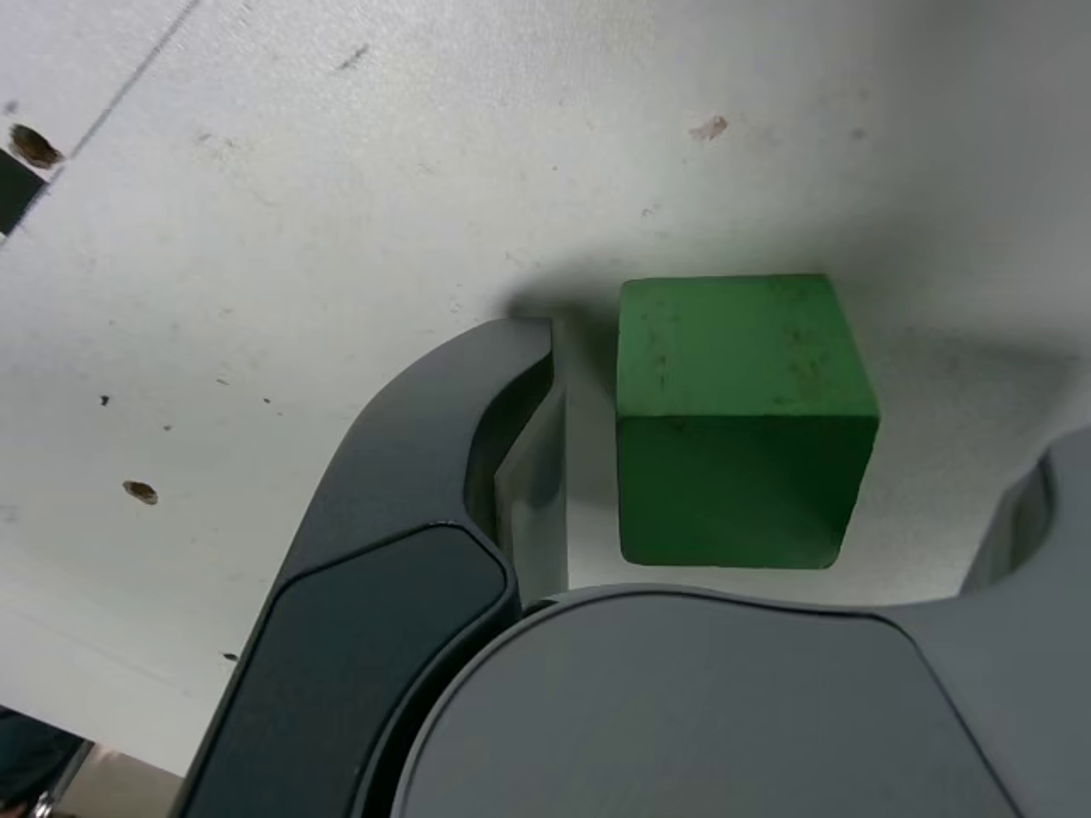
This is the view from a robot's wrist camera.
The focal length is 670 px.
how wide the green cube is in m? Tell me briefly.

The green cube: about 0.037 m.

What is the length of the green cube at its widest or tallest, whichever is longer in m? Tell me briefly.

around 0.053 m

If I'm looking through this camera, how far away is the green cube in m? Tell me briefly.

0.097 m, roughly.

